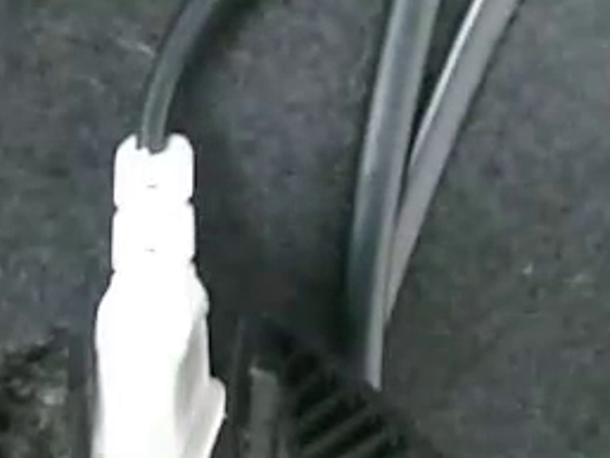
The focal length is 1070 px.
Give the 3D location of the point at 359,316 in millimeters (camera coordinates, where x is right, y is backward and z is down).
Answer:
(6, -129, 10)

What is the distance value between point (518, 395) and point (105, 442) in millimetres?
52

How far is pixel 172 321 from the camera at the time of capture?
0.115m

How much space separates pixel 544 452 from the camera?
0.144m

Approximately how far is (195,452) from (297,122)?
4.0 centimetres

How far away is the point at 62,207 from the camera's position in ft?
0.398

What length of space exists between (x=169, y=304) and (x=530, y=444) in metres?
0.055

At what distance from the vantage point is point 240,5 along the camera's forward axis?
0.111 m

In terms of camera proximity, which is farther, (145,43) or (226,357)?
(226,357)

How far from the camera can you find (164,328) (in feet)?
0.378

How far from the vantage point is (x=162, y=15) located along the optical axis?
0.111 metres

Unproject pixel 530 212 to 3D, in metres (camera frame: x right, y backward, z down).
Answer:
(0.025, -0.126, -0.002)

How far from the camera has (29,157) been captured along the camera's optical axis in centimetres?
11.8

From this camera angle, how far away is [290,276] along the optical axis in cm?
12.8

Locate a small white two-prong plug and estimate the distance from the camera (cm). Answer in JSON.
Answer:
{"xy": [155, 390], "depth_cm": 11.8}
